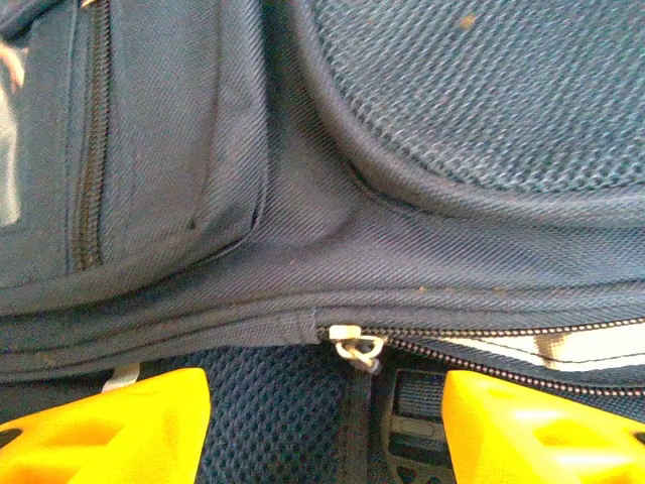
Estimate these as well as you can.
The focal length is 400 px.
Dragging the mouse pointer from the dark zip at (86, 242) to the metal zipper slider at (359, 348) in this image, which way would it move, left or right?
Right
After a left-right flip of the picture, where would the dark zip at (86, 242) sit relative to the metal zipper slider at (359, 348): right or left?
Right
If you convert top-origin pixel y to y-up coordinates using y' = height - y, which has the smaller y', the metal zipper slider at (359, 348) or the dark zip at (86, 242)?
The metal zipper slider
